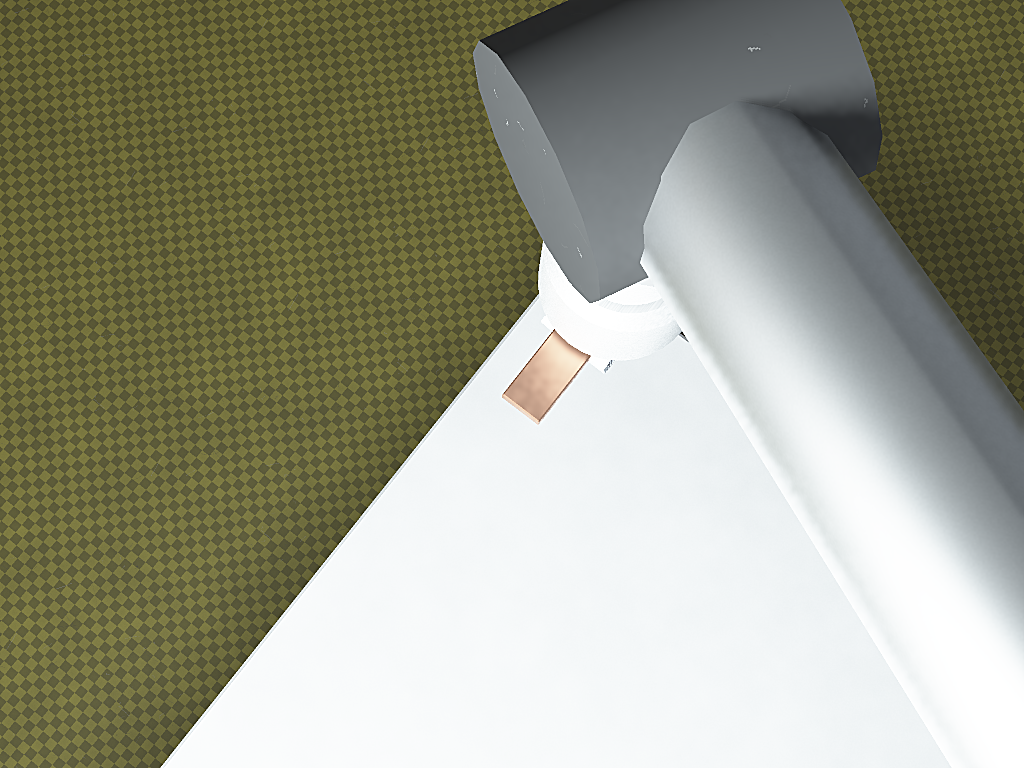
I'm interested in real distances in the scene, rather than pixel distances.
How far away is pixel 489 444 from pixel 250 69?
1.005 metres

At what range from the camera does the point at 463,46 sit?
6.358ft

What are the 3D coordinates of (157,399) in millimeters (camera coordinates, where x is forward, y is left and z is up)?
(1845, 365, -16)

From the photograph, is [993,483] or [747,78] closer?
[993,483]

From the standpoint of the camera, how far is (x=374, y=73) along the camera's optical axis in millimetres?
1929

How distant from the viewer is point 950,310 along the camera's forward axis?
405 mm

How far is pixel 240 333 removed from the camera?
186.2 centimetres

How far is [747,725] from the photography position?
39.41 inches

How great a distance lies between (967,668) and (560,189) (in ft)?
0.483

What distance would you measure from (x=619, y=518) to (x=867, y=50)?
3.503ft

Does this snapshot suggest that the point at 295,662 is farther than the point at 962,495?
Yes

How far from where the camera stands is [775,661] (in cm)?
100.9

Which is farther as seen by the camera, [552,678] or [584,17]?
[552,678]

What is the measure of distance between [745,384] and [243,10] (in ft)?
5.343

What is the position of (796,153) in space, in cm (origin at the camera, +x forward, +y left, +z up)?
(41.5, -6.6, 5.3)

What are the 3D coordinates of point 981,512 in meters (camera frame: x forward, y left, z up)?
(0.368, -0.096, -0.026)

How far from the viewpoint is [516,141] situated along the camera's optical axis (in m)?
0.454

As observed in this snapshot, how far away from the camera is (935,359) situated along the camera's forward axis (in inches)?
15.23

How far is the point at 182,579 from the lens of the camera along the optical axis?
1.804m

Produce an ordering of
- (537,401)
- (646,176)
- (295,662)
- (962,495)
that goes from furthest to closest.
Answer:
1. (295,662)
2. (537,401)
3. (646,176)
4. (962,495)

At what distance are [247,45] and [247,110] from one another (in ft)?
0.245

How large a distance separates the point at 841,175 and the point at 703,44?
45 millimetres

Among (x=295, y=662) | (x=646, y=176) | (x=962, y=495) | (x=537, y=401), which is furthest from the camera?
(x=295, y=662)
